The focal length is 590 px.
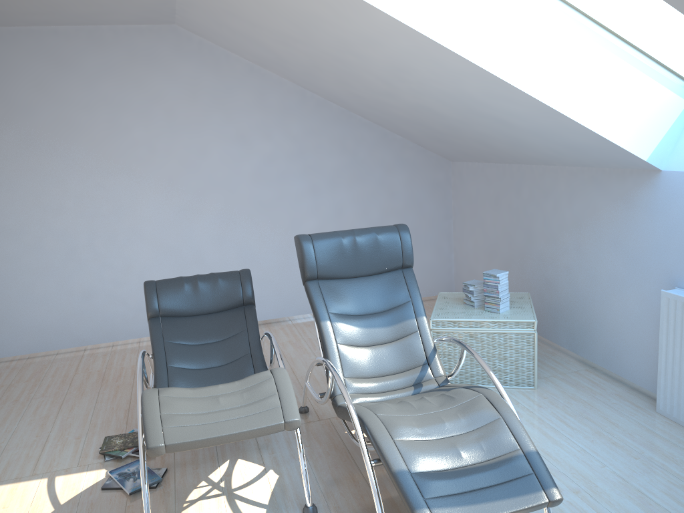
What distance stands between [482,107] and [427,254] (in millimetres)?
2739

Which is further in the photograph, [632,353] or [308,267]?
[632,353]

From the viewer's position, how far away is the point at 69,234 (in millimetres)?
5452

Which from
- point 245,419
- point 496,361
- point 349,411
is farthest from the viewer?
point 496,361

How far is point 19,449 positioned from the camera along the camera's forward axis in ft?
12.5

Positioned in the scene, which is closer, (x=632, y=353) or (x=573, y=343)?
(x=632, y=353)

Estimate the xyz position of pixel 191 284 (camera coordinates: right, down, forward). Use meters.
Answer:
(-1.04, 0.19, 4.08)

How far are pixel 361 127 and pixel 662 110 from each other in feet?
10.0

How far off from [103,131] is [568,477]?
4.65m

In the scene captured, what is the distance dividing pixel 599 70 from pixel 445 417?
7.11 ft

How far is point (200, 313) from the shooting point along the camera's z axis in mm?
4040

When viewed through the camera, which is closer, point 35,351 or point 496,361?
point 496,361

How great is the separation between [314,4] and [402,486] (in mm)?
2549

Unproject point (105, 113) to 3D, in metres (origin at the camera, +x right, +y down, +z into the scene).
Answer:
(-2.14, -1.30, 5.36)

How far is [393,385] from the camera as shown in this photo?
135 inches

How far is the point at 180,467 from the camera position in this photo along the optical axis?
3461 millimetres

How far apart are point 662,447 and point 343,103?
3.94 metres

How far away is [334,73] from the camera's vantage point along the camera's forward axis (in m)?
4.68

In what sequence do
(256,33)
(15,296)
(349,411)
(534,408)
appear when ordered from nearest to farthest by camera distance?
1. (349,411)
2. (534,408)
3. (256,33)
4. (15,296)

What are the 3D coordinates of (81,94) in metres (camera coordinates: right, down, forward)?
(-2.33, -1.44, 5.28)

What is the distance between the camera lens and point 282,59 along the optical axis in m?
4.98

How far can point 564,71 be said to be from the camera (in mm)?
3336

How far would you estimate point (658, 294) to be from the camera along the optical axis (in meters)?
3.78
